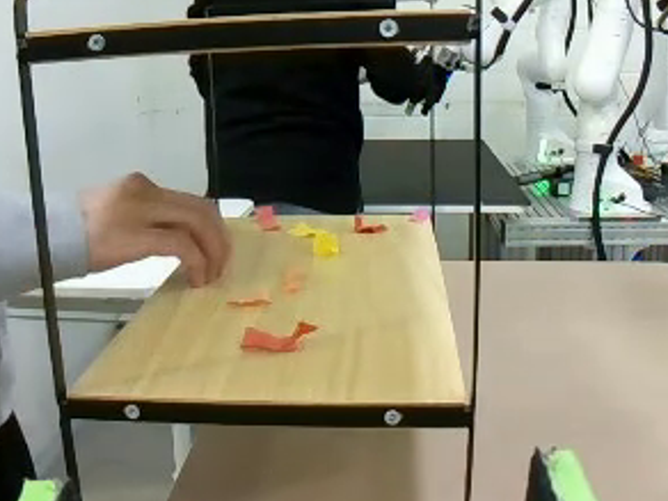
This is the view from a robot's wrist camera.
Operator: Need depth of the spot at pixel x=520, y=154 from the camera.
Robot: 10.2 ft.
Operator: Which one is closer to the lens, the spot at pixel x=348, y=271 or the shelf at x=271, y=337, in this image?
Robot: The shelf at x=271, y=337.
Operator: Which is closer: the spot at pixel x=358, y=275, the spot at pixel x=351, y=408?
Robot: The spot at pixel x=351, y=408.
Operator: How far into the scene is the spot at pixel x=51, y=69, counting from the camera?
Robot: 8.4 ft.
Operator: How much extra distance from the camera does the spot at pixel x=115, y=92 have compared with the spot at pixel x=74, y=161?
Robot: 1.5 ft.
